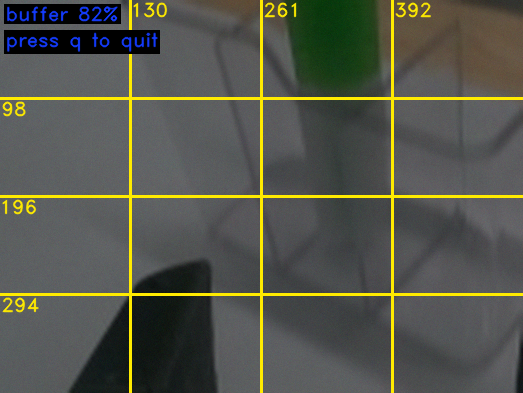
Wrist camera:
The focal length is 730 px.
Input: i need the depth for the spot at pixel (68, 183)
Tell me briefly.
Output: Close to 344 mm.
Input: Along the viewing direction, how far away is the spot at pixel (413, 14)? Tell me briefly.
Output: 240 mm from the camera.
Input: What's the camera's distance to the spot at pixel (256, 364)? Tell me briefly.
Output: Somewhere near 242 mm.
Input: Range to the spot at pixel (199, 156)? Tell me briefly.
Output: Around 259 mm.
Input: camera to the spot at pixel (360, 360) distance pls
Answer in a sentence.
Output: I'd say 234 mm.
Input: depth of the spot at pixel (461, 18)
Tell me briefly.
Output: Estimated at 234 mm.
